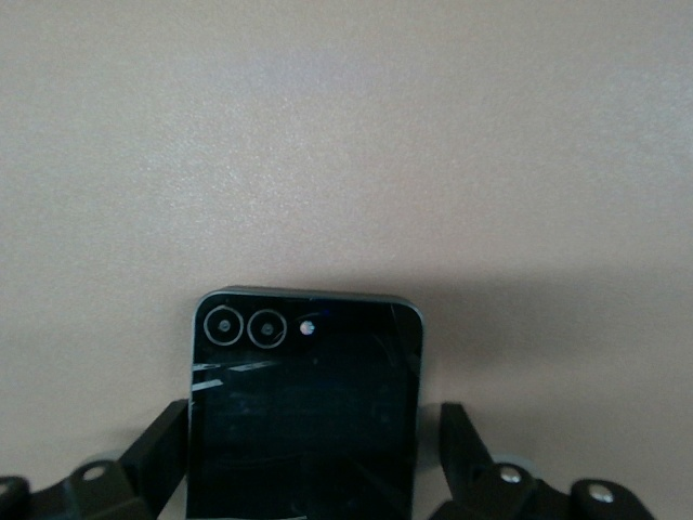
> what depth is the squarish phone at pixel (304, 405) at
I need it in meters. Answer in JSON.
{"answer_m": 0.129}
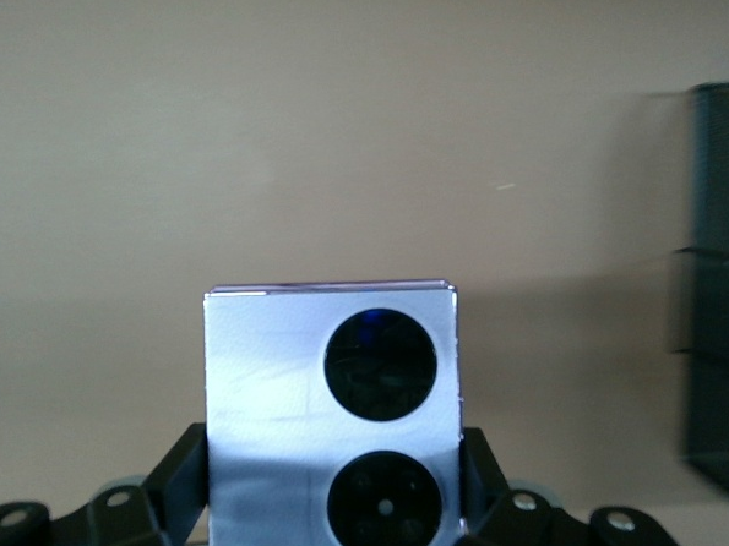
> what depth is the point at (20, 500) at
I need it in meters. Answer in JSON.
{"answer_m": 0.418}
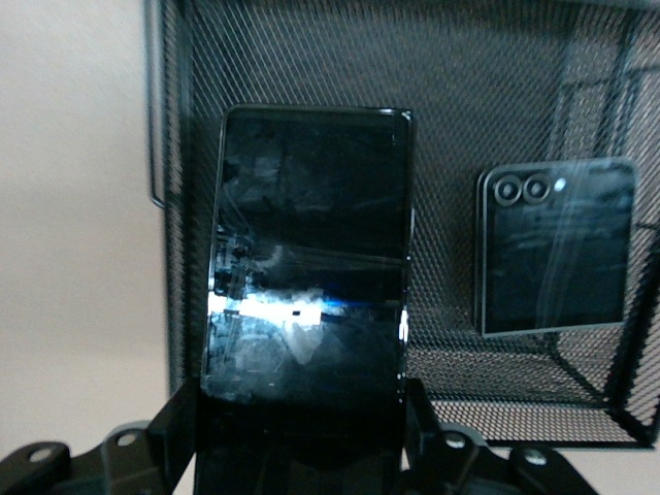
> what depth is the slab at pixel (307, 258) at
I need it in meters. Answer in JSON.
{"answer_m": 0.140}
